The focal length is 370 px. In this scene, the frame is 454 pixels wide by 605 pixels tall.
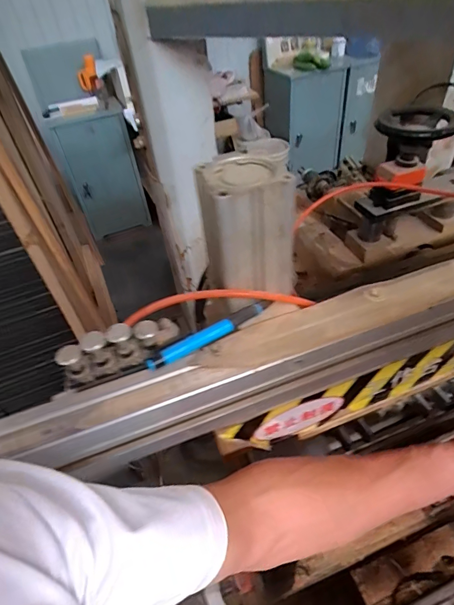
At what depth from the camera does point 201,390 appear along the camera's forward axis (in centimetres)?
30.9

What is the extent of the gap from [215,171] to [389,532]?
3.018 ft

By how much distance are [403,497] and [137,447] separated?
0.275 meters

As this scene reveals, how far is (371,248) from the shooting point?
27.17 inches

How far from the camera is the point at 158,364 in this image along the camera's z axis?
0.310 meters

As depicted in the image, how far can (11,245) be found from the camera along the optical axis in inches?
21.56

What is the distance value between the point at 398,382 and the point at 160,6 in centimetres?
57.9

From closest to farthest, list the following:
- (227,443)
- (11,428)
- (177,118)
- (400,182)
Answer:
(11,428), (227,443), (400,182), (177,118)

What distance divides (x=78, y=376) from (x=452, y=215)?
2.473ft

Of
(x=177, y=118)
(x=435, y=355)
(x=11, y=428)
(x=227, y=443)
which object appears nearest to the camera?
(x=11, y=428)

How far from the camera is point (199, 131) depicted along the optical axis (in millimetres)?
749

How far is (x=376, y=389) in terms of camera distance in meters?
0.427

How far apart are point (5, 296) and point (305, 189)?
770mm

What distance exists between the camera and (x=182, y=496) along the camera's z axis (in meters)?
0.289

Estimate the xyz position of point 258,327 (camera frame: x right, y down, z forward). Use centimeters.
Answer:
(2.8, 2.2, 33.1)

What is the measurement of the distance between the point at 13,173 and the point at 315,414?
531 millimetres

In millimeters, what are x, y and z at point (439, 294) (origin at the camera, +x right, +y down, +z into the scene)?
(200, -8, 351)

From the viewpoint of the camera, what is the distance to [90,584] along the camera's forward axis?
0.729ft

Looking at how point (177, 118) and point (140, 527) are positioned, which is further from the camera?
point (177, 118)

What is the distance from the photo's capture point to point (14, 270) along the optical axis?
0.567 metres

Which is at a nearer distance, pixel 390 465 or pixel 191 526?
pixel 191 526

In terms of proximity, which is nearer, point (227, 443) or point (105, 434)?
point (105, 434)

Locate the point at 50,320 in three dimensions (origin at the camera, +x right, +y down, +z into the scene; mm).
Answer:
(-311, 31, 656)
